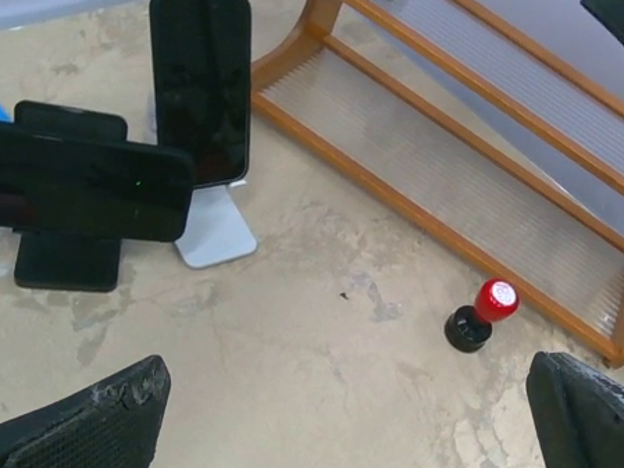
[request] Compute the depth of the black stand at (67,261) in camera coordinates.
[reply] about 47.8 centimeters
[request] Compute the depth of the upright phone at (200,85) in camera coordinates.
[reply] about 46.8 centimeters
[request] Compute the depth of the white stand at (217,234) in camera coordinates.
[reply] about 53.5 centimeters
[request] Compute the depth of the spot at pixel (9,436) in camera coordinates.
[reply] about 9.9 centimeters
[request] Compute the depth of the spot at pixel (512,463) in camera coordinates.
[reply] about 48.0 centimeters
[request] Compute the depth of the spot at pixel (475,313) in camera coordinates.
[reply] about 51.1 centimeters
